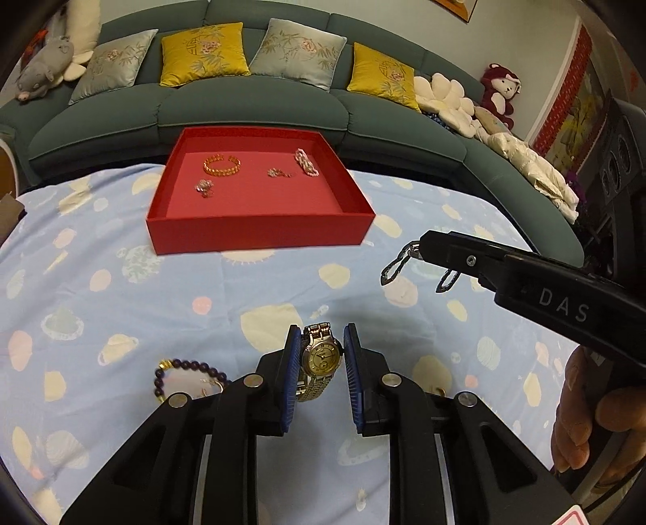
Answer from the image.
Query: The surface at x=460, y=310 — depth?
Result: I'd estimate 27.8 cm.
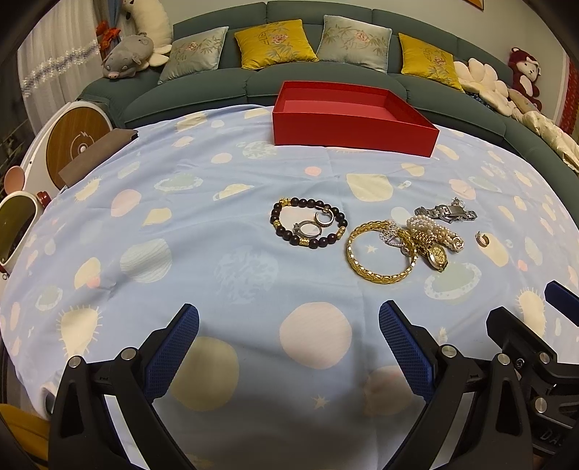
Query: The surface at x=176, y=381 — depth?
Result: I'd estimate 10.9 cm.
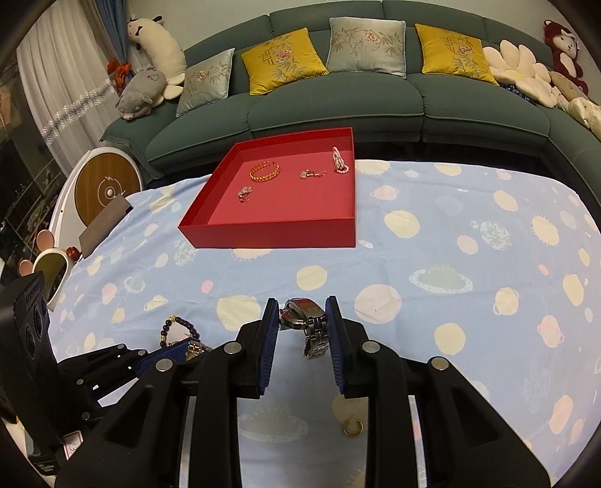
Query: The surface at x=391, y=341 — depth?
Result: I'd estimate 18.6 cm.
